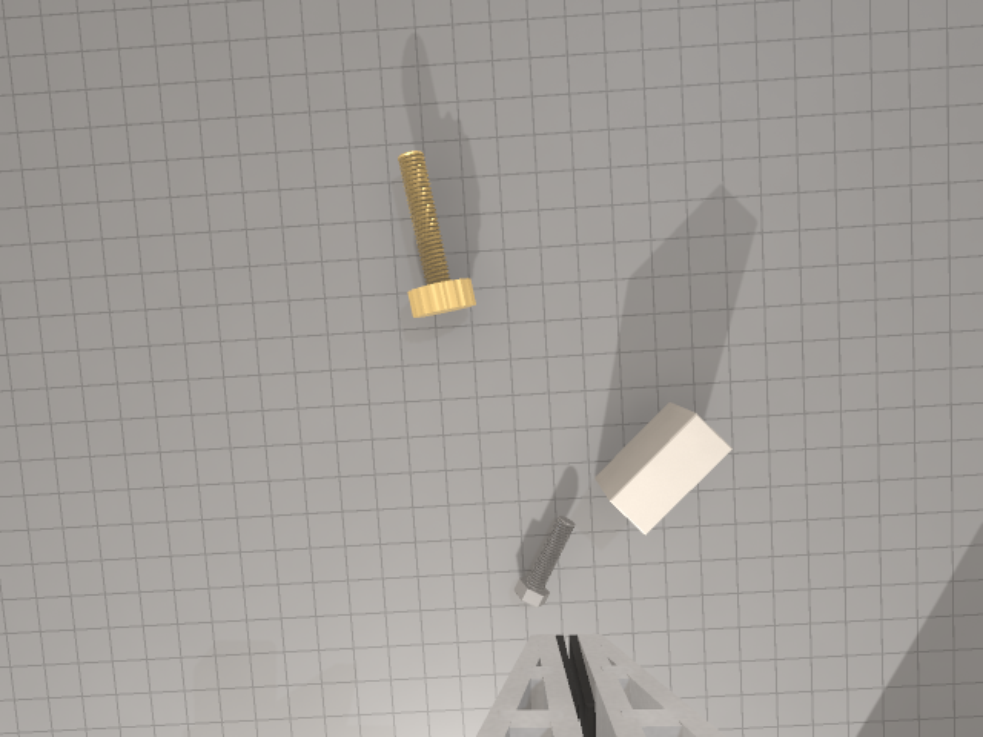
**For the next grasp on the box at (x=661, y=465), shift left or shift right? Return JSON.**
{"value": "right"}

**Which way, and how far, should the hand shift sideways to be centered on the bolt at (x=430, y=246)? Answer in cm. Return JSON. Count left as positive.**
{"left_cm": 5.2}

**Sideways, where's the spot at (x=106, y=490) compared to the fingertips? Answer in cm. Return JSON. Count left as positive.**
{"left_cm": 26.5}

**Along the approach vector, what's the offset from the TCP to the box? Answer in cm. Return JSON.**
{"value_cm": 22.0}

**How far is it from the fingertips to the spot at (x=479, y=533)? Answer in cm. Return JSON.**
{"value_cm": 28.2}

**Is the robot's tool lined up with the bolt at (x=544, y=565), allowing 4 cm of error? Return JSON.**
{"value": false}

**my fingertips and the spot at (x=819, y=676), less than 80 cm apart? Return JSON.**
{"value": true}

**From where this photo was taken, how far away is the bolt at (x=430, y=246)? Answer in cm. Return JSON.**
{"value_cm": 33.6}

